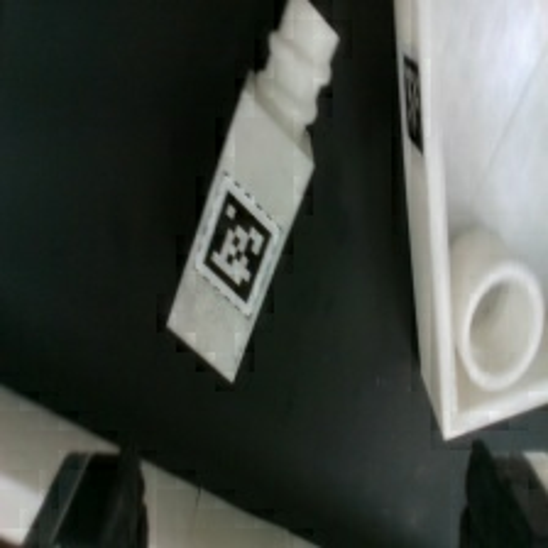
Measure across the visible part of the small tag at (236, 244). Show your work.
True size ≈ 2.5 cm
Edge pixels: (206, 234), (271, 256)
Apparent size = √((271 - 206)² + (256 - 234)²) = 69 px
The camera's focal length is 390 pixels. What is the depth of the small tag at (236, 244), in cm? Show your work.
Depth = focal length × true size / apparent size = 390 × 2.5 / 69 = 14.1 cm
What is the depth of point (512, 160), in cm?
16.5
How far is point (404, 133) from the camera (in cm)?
16.4
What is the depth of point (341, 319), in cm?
18.6
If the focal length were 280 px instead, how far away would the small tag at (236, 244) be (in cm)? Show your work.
Depth = focal length × true size / apparent size = 280 × 2.5 / 69 = 10.1 cm
